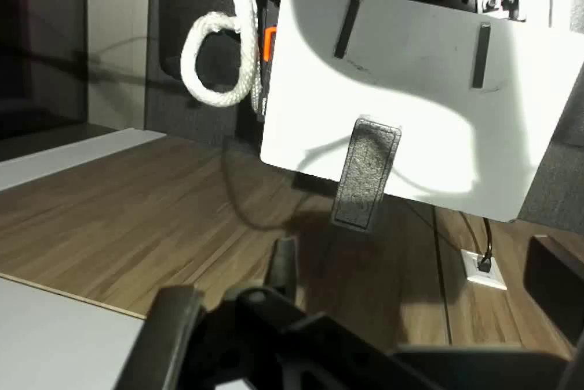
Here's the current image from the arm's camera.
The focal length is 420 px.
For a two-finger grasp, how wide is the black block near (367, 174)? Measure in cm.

4.8 cm

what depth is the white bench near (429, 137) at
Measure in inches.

17.9 in.

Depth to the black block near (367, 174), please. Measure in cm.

About 45.3 cm from the camera.

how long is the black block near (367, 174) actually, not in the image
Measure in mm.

It's 119 mm long.

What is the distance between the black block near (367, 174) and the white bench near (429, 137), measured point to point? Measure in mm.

78 mm

